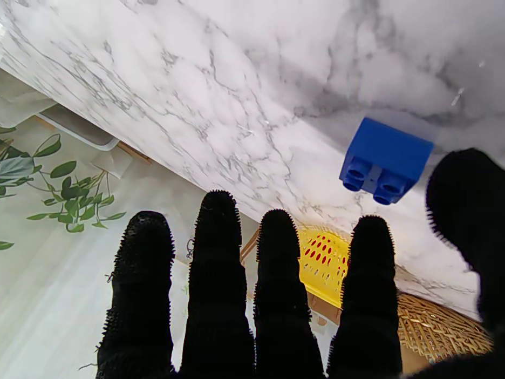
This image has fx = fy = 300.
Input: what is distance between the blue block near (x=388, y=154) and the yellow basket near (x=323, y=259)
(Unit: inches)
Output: It's about 8.8in.
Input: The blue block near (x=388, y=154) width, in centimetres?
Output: About 3.1cm.
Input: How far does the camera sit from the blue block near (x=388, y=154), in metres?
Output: Its depth is about 0.124m.
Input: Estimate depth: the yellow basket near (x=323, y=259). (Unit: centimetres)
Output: It's roughly 33.0cm from the lens.
